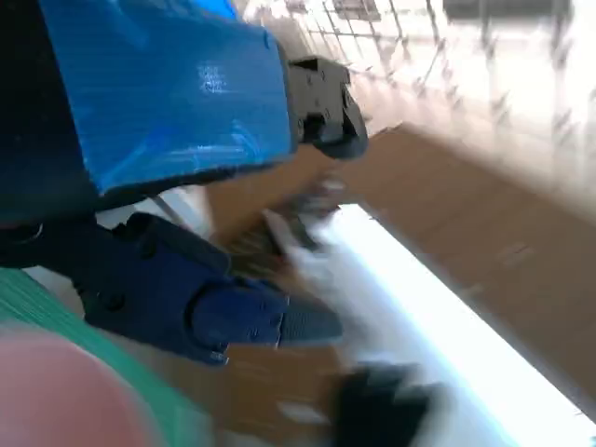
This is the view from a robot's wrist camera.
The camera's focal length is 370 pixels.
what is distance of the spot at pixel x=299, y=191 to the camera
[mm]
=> 3715mm
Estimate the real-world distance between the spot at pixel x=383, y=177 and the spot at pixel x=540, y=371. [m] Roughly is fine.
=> 1.84m
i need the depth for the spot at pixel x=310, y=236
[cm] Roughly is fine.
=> 316cm
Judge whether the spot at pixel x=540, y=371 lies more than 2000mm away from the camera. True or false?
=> False
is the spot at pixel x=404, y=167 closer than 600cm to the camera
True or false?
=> True
